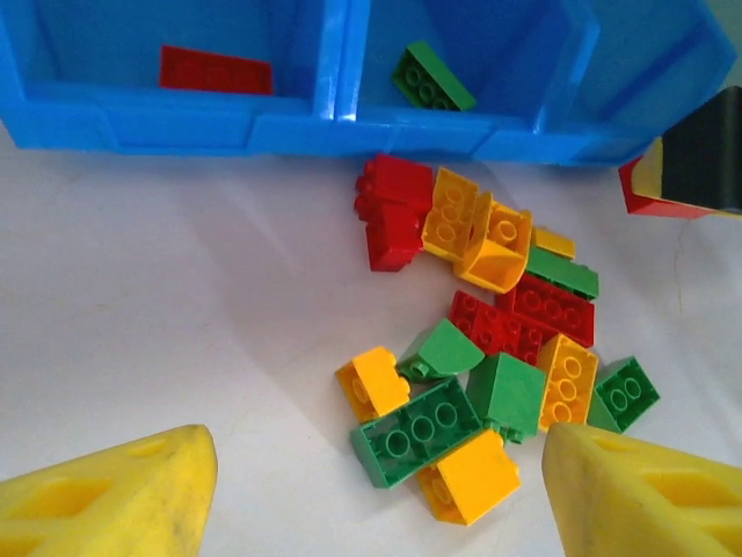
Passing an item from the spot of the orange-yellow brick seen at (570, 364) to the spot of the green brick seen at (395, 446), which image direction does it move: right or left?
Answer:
left
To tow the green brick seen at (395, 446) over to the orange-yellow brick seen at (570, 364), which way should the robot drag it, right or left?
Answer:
right
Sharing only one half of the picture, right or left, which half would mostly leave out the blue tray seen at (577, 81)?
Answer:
left
